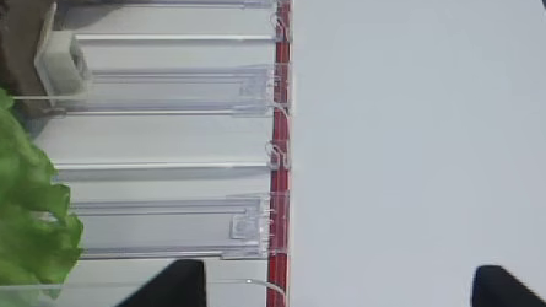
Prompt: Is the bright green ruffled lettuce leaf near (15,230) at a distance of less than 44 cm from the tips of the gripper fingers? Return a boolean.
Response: true

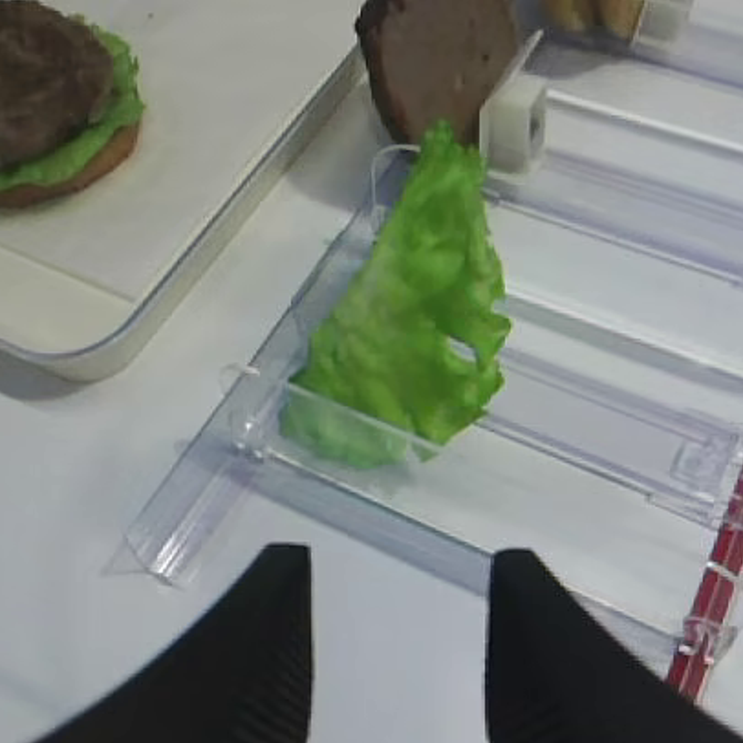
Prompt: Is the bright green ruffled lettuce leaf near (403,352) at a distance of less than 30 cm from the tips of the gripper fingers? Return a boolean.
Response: true

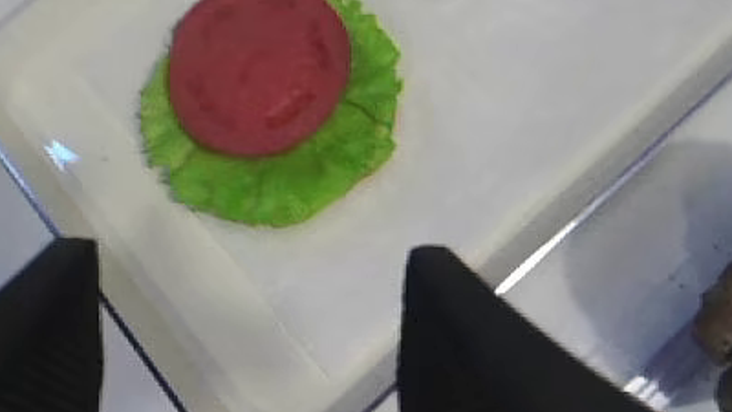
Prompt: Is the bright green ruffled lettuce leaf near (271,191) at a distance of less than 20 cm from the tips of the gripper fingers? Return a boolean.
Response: false

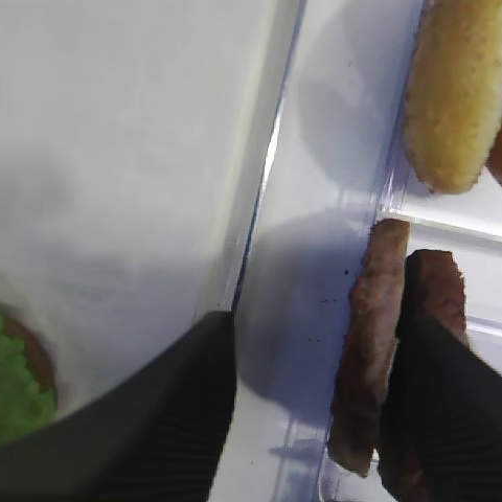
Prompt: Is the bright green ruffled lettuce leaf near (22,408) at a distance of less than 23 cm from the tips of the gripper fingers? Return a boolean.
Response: true

